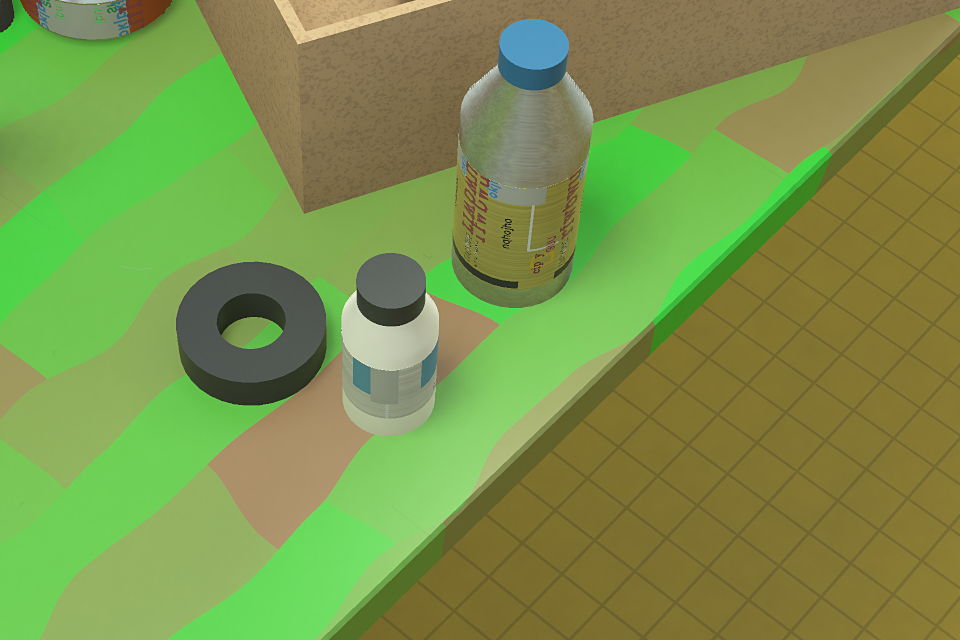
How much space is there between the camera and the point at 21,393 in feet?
2.949

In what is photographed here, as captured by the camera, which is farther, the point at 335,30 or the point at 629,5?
the point at 629,5

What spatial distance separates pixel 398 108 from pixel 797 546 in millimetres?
977

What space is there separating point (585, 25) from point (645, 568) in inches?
36.02

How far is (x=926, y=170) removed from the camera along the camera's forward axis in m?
2.081

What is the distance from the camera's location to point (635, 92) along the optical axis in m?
1.010

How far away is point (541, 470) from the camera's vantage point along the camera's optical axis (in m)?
1.837

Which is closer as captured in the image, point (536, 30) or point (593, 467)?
point (536, 30)

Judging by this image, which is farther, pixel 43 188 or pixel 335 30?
pixel 43 188

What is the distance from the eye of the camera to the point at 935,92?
84.62 inches

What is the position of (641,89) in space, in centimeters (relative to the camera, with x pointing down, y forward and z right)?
(-11.9, 101.0, 8.4)

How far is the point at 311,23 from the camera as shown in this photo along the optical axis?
1.043 meters

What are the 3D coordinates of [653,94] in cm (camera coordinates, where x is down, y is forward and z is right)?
(-11.8, 101.8, 9.1)

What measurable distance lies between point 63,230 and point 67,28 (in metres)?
0.127

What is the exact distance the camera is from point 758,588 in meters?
1.774

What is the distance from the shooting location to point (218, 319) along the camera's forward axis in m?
0.911

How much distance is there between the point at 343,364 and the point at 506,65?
15.3 cm
